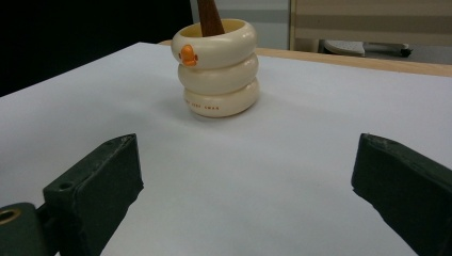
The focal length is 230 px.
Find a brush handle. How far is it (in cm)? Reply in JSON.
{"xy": [212, 29], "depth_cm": 27.0}
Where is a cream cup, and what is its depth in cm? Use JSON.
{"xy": [212, 106], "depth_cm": 28.0}
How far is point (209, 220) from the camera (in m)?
0.18
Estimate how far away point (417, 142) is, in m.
0.22
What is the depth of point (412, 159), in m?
0.07
